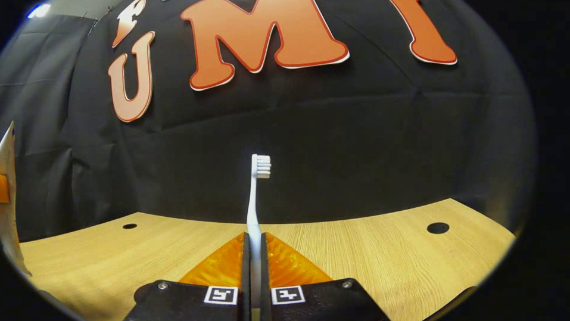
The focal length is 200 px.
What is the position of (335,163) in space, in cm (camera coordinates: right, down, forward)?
(10.8, 0.8, 40.1)

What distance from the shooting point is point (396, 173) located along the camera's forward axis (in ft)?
1.255

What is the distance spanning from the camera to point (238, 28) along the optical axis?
1.069 feet

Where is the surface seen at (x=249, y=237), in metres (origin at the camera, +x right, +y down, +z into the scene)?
(-0.026, 0.069, 0.137)

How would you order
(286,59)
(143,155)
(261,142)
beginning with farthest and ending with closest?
(143,155), (261,142), (286,59)

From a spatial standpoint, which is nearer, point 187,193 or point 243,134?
point 243,134

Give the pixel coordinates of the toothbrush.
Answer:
[253, 206]

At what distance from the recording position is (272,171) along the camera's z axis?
1.415 feet

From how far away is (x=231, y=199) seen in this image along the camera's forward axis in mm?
477

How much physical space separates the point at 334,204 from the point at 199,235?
354 millimetres

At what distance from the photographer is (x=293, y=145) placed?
403 mm

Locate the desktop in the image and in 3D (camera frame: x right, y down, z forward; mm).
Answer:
[375, 268], at (160, 200, 241)

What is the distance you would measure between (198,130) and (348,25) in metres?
0.455

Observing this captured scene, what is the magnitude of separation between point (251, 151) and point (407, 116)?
36.4 cm

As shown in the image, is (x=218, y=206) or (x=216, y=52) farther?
(x=218, y=206)

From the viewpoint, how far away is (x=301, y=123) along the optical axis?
0.385 meters

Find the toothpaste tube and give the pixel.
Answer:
(5, 209)

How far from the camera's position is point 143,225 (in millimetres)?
472

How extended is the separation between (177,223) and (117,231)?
0.226 m

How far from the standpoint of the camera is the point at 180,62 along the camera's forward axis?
375 millimetres
